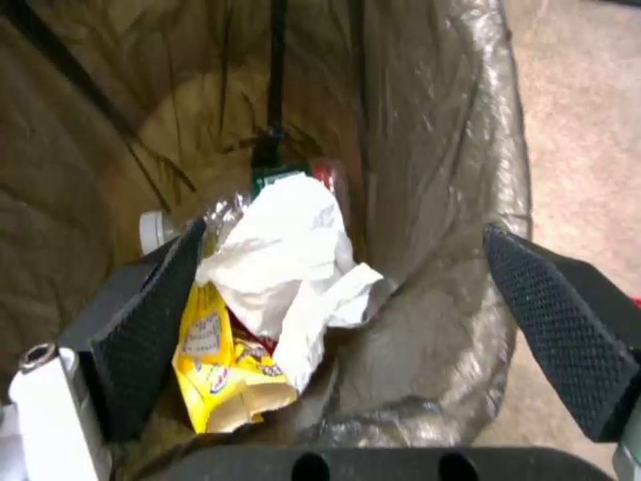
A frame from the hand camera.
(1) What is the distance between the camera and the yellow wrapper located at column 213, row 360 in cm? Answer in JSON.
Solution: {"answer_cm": 21.9}
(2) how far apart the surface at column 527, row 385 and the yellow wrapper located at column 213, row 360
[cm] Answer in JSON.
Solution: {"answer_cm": 31.8}
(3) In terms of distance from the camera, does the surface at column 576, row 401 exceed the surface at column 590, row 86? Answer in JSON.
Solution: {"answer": false}
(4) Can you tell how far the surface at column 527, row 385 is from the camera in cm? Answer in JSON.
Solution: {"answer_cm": 33.7}
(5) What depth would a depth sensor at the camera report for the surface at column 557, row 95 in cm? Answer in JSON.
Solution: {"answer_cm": 57.4}
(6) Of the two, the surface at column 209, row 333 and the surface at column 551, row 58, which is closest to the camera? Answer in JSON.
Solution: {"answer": "surface at column 209, row 333"}
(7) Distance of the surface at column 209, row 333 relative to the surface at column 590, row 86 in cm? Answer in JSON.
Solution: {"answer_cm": 71.1}
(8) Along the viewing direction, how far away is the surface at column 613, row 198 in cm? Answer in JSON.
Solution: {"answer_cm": 44.6}
